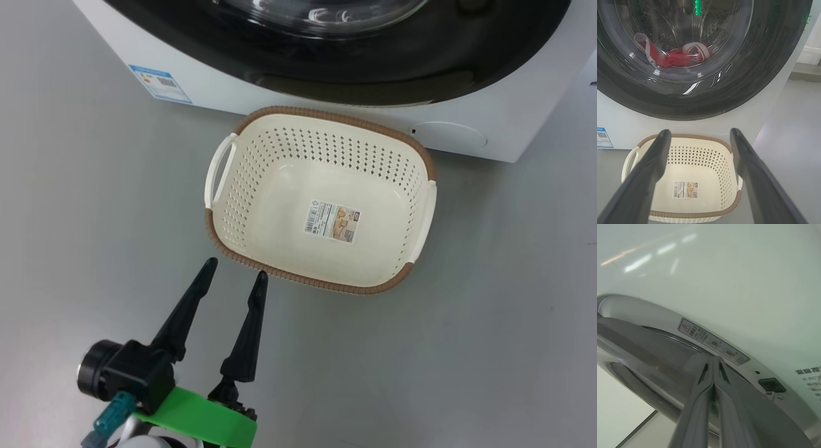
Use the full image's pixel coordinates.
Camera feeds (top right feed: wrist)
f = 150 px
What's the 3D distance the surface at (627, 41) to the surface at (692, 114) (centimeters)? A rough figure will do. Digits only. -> 24
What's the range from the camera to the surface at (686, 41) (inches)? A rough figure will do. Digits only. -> 17
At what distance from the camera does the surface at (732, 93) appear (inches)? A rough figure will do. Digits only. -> 15
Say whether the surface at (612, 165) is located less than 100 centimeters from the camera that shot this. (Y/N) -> Y
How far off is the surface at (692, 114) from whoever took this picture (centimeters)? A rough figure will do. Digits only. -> 41
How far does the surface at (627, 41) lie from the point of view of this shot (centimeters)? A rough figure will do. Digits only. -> 37
